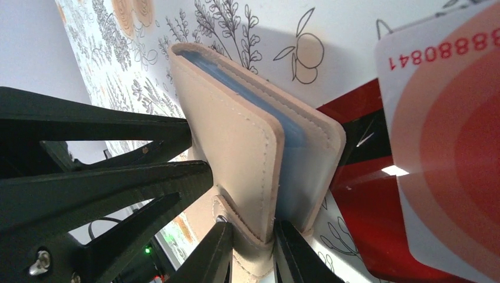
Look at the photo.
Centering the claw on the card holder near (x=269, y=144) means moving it 0.3 cm to the right and 4.4 cm up.
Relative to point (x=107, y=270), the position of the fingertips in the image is higher.
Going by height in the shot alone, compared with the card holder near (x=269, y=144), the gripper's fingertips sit lower.
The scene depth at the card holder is 6.4 cm.
